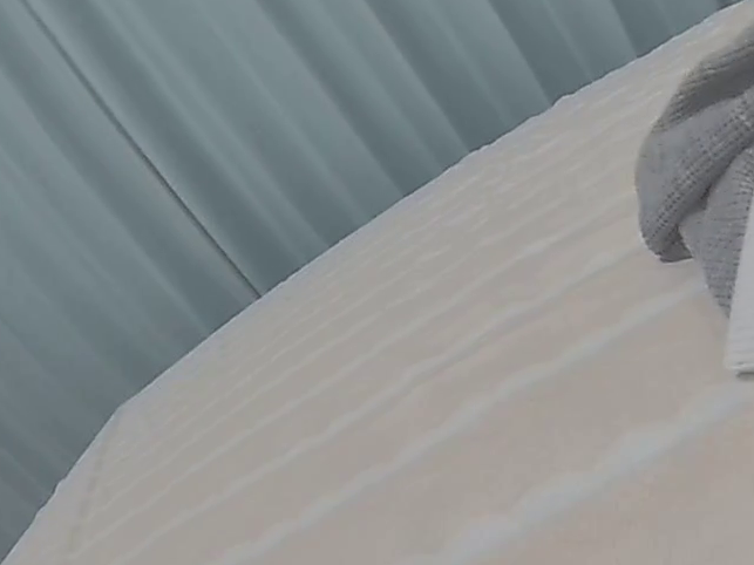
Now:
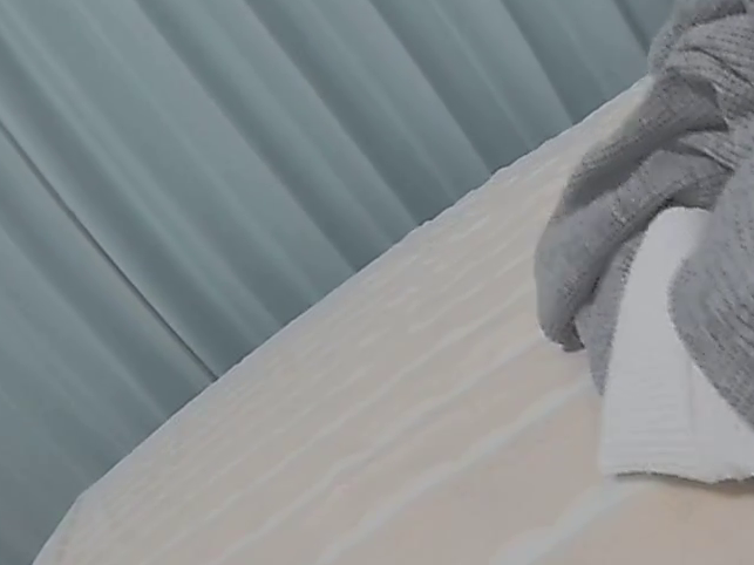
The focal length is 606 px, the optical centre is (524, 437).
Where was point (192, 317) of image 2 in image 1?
[238, 233]
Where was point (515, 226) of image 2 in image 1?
[592, 146]
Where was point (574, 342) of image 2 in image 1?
[677, 251]
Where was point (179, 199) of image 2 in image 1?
[231, 116]
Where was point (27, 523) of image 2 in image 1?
[63, 437]
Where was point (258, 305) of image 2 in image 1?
[305, 224]
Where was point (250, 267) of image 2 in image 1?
[299, 187]
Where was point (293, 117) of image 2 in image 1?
[351, 37]
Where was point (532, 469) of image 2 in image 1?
[642, 369]
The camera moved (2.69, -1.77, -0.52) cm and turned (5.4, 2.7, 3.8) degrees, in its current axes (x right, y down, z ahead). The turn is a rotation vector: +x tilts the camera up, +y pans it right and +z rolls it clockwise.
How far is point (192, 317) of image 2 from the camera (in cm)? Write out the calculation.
In image 1: (238, 233)
Lens distortion: too large to triangulate
Estimated depth ≈ 127.2 cm
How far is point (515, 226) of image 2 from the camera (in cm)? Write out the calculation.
In image 1: (592, 146)
Lens distortion: too large to triangulate
Estimated depth ≈ 53.4 cm
